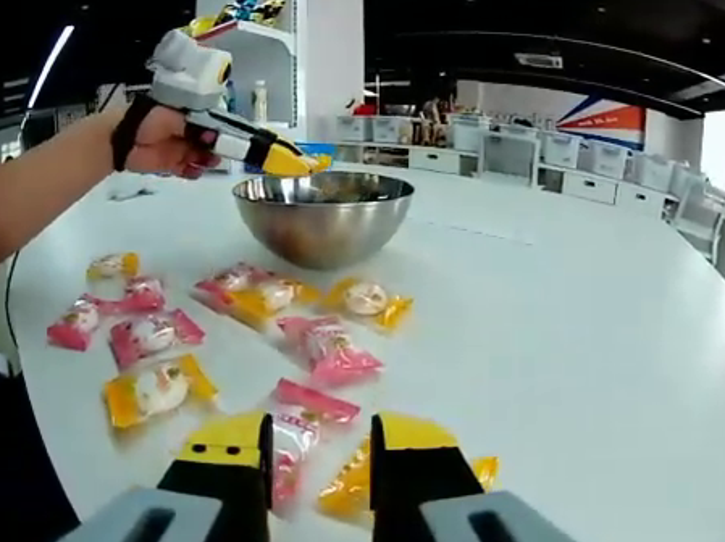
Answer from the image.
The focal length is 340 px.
The bowl @ <328, 218> to the pink packet @ <322, 339>, how far, in centimetres? No need to be exact. Digits only.
11
the pink packet @ <322, 339> broader than 2cm
Return a boolean.
True
